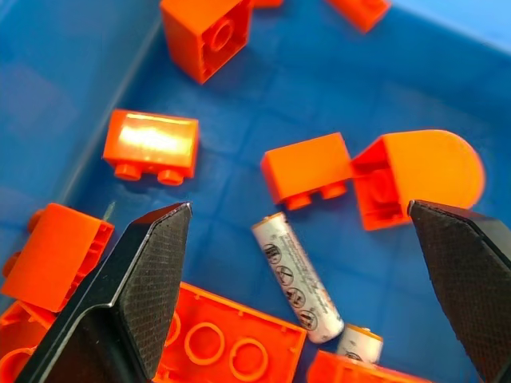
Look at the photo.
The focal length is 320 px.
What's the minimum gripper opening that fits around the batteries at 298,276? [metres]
0.014m
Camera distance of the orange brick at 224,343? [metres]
0.108m
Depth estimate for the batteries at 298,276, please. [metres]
0.120m
